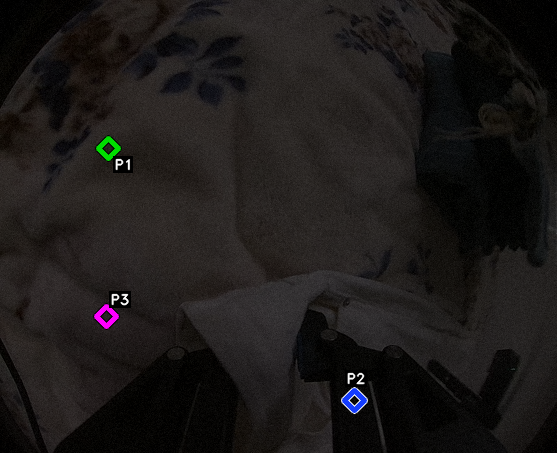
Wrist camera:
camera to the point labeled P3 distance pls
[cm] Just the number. 7.6
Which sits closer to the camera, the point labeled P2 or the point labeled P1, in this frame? point labeled P2
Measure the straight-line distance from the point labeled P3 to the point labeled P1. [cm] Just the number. 8.5
